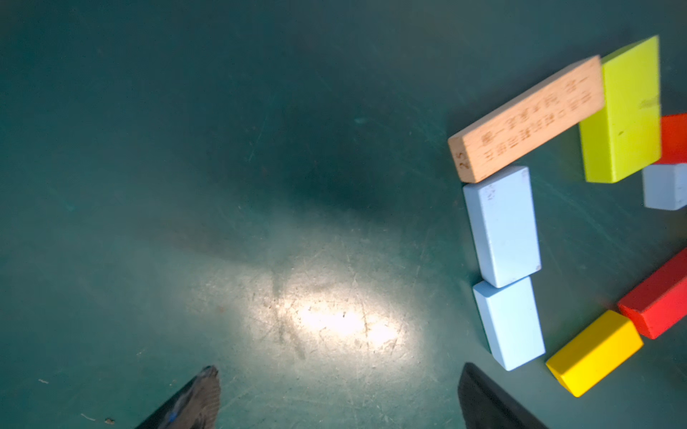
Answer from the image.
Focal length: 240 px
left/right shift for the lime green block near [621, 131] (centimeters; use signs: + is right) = 14.6
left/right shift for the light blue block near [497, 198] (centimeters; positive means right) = 8.3
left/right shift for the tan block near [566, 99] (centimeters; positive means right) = 11.1
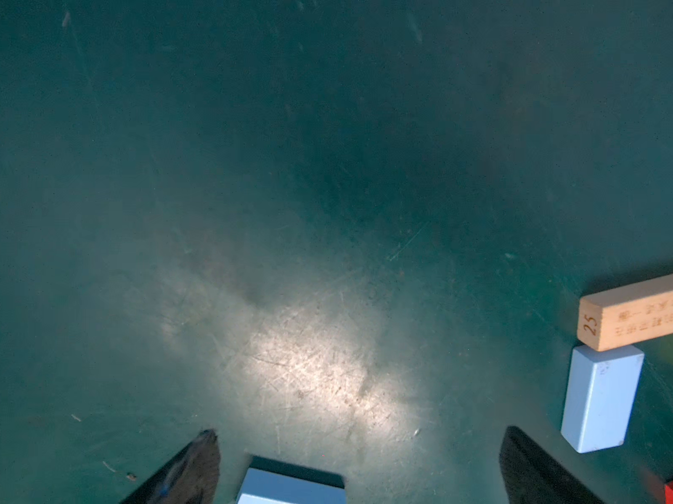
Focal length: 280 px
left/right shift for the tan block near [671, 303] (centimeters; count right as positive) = 15.5
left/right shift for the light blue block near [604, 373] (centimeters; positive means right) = 12.8
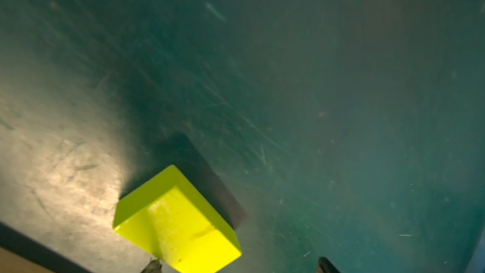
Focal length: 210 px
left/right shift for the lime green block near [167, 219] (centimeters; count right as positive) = -2.9
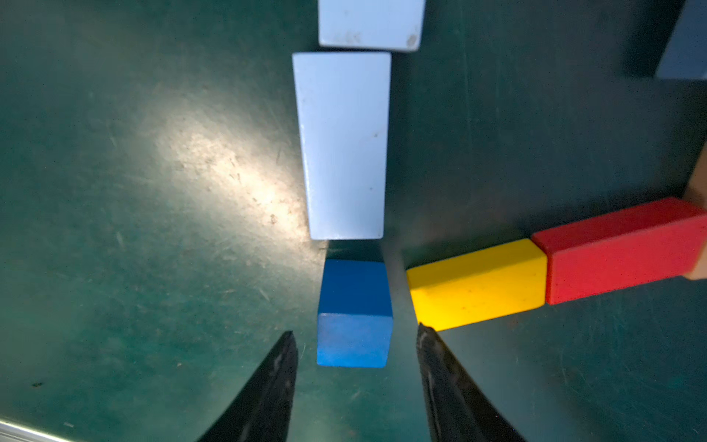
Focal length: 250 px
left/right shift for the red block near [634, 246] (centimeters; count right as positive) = 11.3
